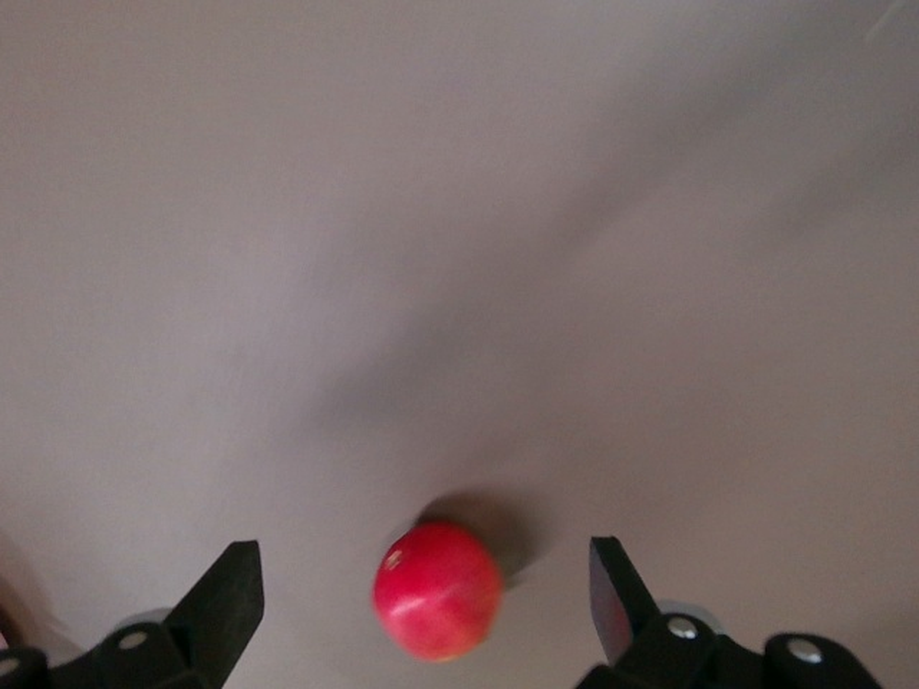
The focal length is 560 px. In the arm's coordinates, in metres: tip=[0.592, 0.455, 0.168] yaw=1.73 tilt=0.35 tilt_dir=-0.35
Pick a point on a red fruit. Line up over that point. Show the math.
Red fruit: at (438, 587)
Where the gripper would land: (492, 331)
Gap right in the picture: about -0.021 m
Gap up in the picture: about -0.128 m
Picture right, in the arm's axes = (cos(yaw), sin(yaw)) = (cos(1.73), sin(1.73)) = (-0.159, 0.987)
Picture up, in the arm's axes = (-sin(yaw), cos(yaw)) = (-0.987, -0.159)
Move = gap right * picture right + gap up * picture up = -0.021 * (-0.159, 0.987) + (-0.128) * (-0.987, -0.159) = (0.130, 0.000) m
Target = tip + move = (0.592, 0.455) + (0.130, 0.000) = (0.722, 0.455) m
Distance to move = sqrt(0.130^2 + 0.000^2) = 0.130 m
Lined up already (within 0.02 m)? 0.130 >= 0.02, so no
